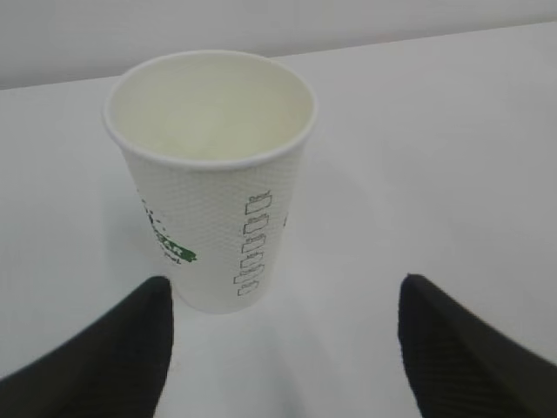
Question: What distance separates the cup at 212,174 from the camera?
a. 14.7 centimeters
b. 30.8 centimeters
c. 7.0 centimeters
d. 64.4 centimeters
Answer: a. 14.7 centimeters

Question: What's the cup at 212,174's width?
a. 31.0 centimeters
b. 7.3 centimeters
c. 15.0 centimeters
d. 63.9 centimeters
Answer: b. 7.3 centimeters

